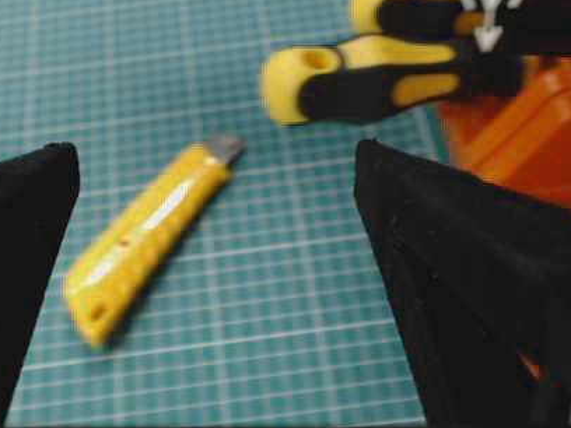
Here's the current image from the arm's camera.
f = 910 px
<question>Is the cutter small enough across to fit a 5 cm opening?</question>
<answer>yes</answer>
